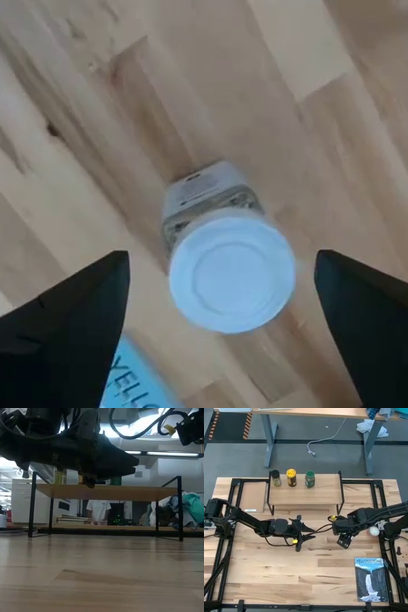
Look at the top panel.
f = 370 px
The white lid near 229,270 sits 5.0 in from the camera.
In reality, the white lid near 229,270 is 1.7 in wide.
